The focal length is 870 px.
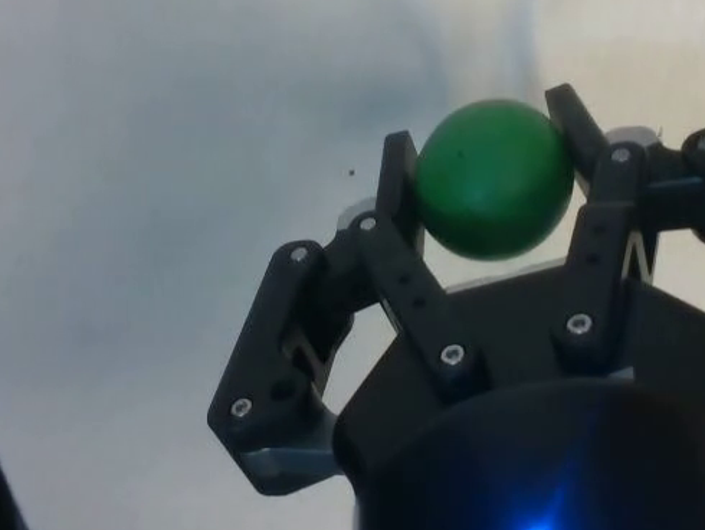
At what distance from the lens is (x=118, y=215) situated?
1.125 ft

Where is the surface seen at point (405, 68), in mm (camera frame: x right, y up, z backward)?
(18, 66, -294)

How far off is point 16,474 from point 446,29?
331 millimetres

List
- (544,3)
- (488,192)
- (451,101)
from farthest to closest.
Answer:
1. (451,101)
2. (544,3)
3. (488,192)

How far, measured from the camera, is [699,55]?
0.29 meters

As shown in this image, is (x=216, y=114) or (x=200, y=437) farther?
(x=200, y=437)

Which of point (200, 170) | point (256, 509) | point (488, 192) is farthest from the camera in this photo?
point (256, 509)

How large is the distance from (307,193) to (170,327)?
9.9 centimetres

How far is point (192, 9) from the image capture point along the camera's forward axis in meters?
0.28

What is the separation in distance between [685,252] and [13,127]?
258 millimetres

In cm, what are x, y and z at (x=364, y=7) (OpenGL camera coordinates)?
(0.4, 8.2, -28.0)

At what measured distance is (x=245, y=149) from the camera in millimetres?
319

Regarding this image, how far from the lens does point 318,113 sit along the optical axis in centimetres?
30.8

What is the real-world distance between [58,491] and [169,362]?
0.13m

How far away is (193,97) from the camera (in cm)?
30.5

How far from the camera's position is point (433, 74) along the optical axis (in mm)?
295

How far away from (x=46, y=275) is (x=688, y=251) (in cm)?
26.0

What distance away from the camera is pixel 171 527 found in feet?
1.65

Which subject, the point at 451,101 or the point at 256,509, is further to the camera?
the point at 256,509

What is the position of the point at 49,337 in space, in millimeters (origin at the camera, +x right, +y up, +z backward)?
(-133, -32, -393)

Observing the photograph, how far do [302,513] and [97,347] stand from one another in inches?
6.41

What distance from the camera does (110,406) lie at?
1.398 ft
